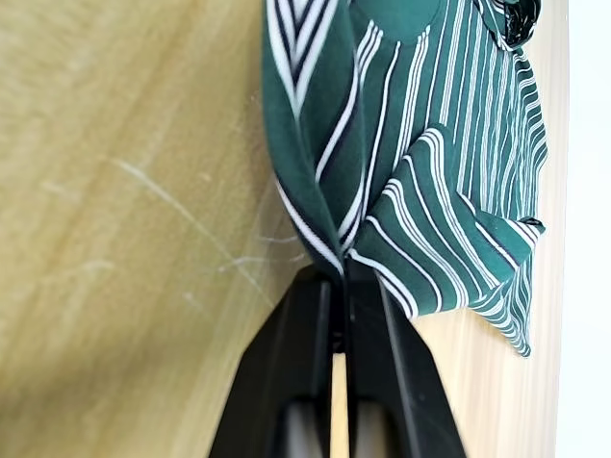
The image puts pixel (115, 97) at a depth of 8.6 cm.
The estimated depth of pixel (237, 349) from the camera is 10.1 cm.
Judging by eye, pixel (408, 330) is 6.6 cm from the camera.
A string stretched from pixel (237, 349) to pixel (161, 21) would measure 10.8 cm.
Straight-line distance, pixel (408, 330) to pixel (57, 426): 9.1 cm.
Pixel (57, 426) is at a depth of 7.2 cm.
